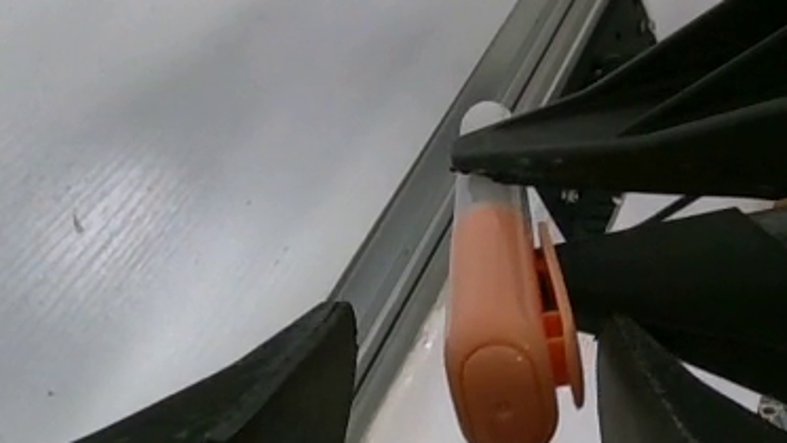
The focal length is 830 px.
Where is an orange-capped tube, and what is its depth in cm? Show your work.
Position in the image: (511, 342)
Edges: (448, 317), (570, 317)
Size in pixels = 570 - 448 = 122 px
Physical size ≈ 1.7 cm
Depth = focal length * physical size / size in pixels = 830 * 1.7 / 122 = 11.6 cm
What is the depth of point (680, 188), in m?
0.13
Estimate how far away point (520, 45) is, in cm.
50.7
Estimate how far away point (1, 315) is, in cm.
26.3
